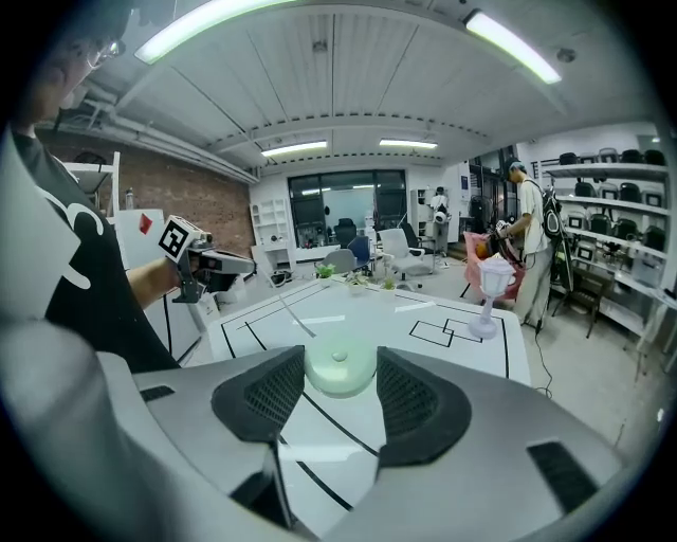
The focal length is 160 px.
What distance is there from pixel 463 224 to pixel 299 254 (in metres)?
5.12

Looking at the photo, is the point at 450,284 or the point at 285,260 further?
the point at 285,260

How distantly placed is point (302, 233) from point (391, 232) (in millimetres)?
2803

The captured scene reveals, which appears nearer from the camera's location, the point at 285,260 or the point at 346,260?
the point at 346,260

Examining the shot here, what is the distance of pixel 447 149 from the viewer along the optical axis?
310.5 cm

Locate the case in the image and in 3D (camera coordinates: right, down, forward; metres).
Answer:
(340, 364), at (0.000, 0.066, 0.101)

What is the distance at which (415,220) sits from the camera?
4159 mm

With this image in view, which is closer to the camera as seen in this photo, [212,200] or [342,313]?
[342,313]

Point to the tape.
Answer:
(291, 313)

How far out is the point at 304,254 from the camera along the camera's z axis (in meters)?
4.35

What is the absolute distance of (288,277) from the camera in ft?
11.40

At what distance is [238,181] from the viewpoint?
3.44m

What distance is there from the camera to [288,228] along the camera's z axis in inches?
163.32

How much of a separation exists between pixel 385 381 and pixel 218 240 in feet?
12.38

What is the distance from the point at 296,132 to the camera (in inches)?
86.18

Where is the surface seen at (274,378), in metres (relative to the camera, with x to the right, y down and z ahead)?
(-0.036, 0.060, 0.074)

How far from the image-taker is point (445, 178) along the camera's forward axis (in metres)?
4.00

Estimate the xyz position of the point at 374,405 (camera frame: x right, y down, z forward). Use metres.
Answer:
(0.056, 0.219, 0.207)

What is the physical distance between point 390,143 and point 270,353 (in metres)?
3.64
